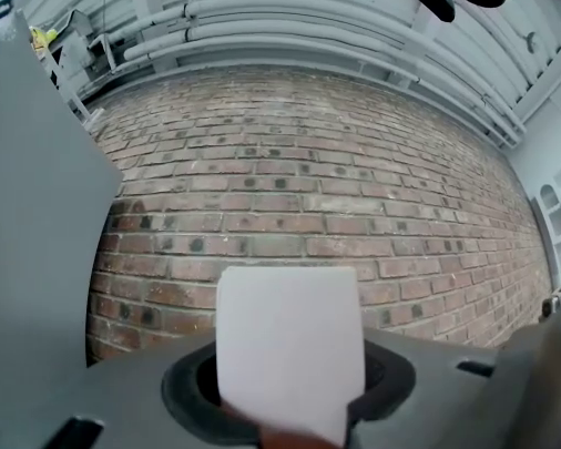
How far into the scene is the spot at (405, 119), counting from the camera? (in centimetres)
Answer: 70.8 centimetres
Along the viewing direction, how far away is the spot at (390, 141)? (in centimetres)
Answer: 58.7 centimetres
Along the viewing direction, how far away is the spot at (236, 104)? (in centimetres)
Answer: 61.3 centimetres
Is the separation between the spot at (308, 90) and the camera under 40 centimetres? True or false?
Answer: false
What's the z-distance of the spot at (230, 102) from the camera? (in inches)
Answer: 24.5 inches
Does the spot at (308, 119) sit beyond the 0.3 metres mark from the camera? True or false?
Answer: true
